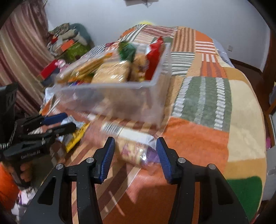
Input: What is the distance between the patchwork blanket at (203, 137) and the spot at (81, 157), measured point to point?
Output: From the patchwork blanket at (203, 137) to the spot at (81, 157) it is 17.9 cm.
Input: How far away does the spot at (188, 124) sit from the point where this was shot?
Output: From where the picture was taken, the spot at (188, 124) is about 14.4 cm away.
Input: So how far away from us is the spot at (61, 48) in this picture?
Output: From where the picture was taken, the spot at (61, 48) is about 100.7 cm away.
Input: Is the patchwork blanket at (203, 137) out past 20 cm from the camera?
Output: No
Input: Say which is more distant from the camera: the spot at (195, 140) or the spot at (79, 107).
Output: Comparing how far the spot at (195, 140) and the spot at (79, 107) are from the camera, the farther is the spot at (79, 107).
